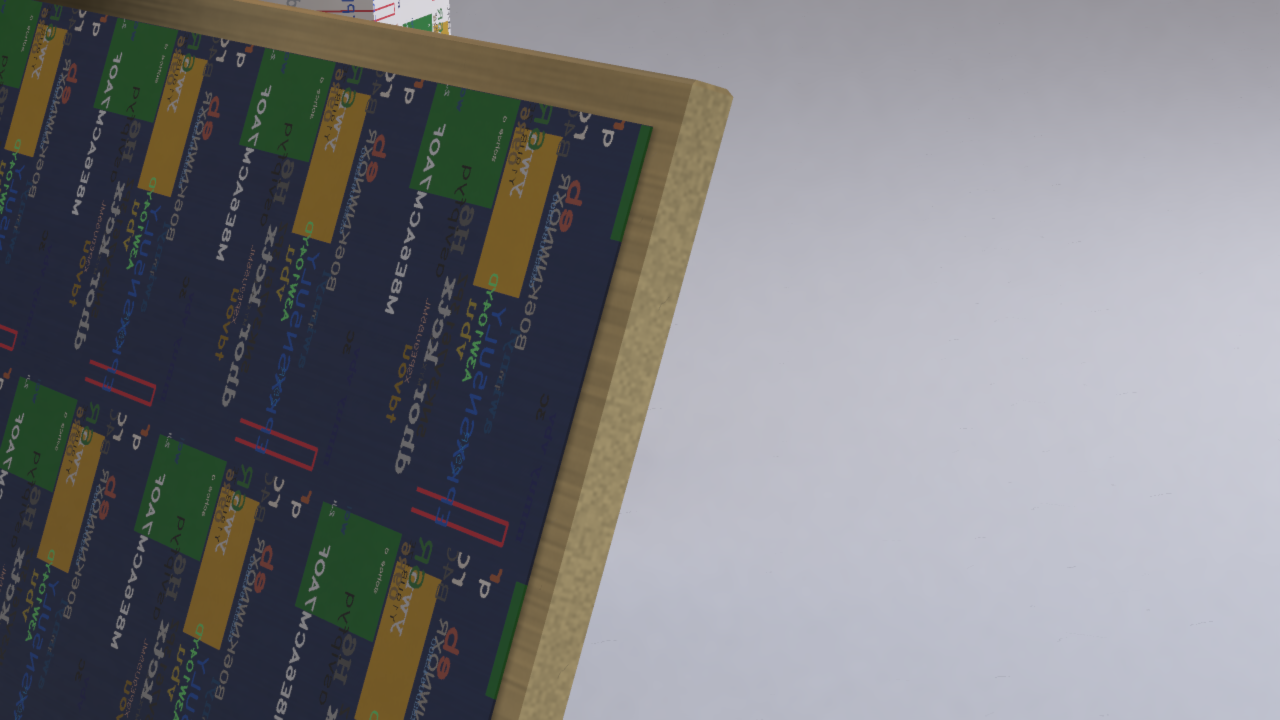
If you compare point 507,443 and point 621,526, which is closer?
point 507,443

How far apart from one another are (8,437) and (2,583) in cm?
3.4

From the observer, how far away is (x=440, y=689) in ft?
2.493

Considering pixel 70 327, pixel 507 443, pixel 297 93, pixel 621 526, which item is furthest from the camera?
pixel 621 526

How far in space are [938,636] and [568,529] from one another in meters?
0.465

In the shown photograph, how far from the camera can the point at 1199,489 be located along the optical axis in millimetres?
1352

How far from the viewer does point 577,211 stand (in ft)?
2.483

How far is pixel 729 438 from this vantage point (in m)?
1.457

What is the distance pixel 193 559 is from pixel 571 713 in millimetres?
286

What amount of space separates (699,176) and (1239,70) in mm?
1627

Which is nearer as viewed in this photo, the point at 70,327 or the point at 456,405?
the point at 456,405

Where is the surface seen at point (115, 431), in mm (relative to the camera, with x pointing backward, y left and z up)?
(-901, 105, -14)

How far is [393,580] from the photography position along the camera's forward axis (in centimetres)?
78.4

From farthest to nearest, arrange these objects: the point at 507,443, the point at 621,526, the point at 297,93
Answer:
the point at 621,526 > the point at 297,93 > the point at 507,443

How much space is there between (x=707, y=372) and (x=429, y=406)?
2.581 ft

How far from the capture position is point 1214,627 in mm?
1186

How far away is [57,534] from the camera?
2.998 feet

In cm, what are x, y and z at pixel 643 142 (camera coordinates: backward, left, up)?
(-74.3, -0.1, 3.6)

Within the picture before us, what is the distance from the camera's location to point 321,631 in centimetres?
80.3

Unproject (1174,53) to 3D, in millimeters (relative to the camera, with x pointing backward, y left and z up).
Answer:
(-2415, -286, 164)

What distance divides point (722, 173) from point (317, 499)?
1239mm

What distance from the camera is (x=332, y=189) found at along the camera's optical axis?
84.0cm
